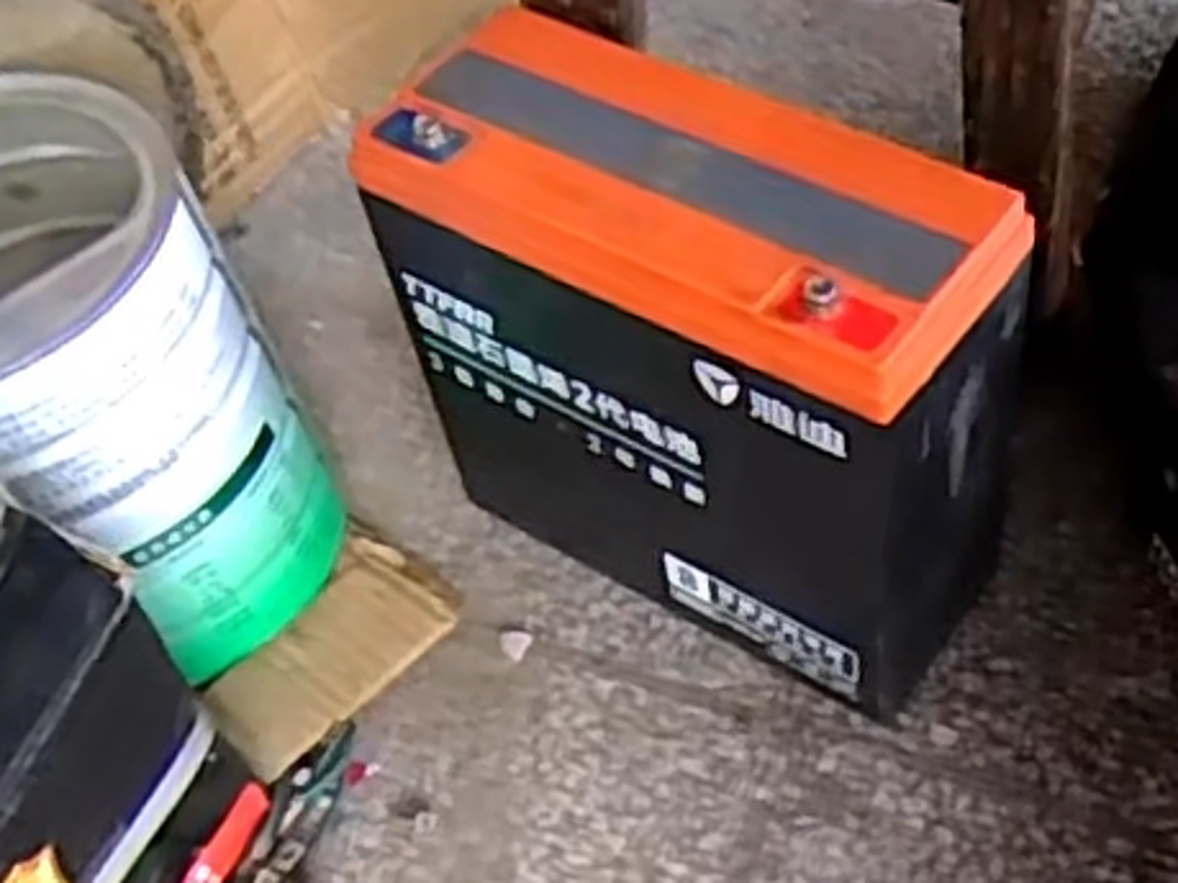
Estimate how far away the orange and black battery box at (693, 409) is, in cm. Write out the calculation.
Edges: (351, 158), (1009, 486)
Real size ≈ 22.9 cm
Apparent size = sqrt((1009 - 351)^2 + (486 - 158)^2) = 735 px
Focal length ≈ 1530 px
Depth = focal length * real size / apparent size = 1530 * 22.9 / 735 = 47.7 cm
